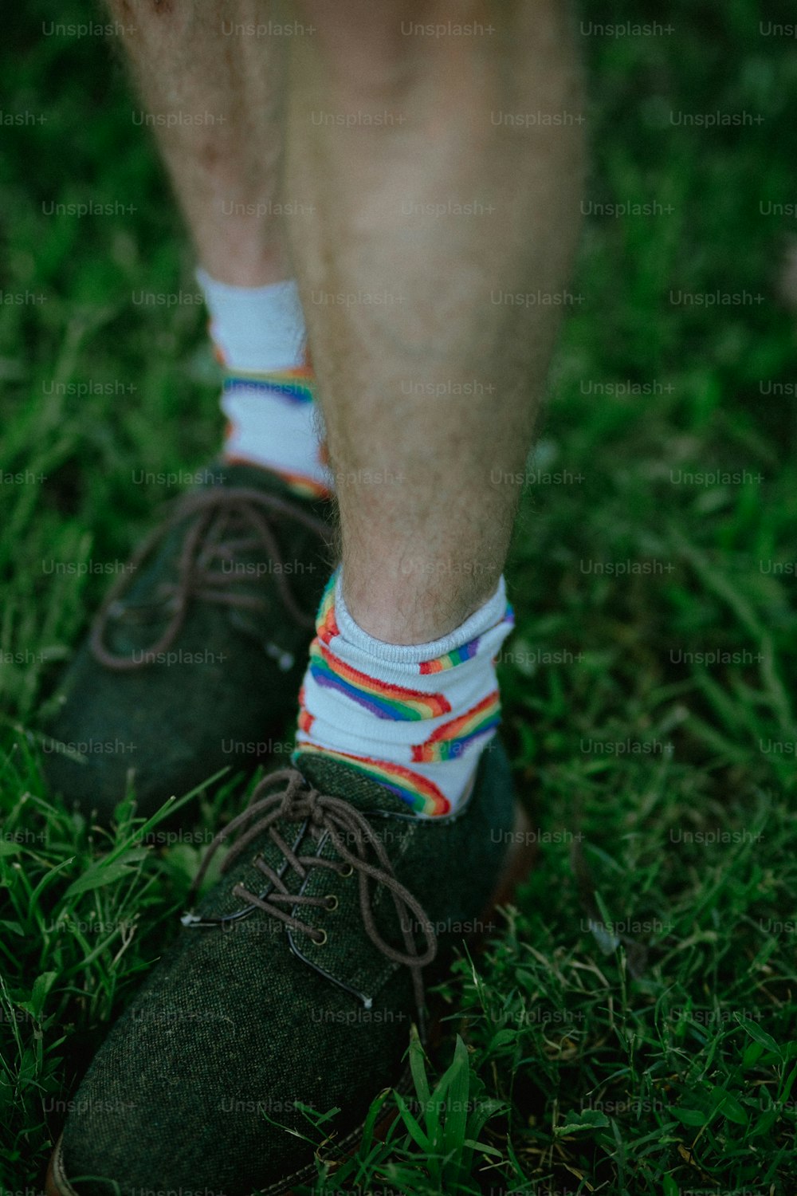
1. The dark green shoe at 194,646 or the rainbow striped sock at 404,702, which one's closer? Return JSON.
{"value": "rainbow striped sock"}
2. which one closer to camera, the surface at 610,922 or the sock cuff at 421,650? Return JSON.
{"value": "sock cuff at 421,650"}
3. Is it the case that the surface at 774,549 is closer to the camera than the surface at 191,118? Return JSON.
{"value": false}
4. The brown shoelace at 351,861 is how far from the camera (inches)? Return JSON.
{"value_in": 23.7}
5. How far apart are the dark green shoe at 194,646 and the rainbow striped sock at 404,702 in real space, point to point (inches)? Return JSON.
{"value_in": 7.2}
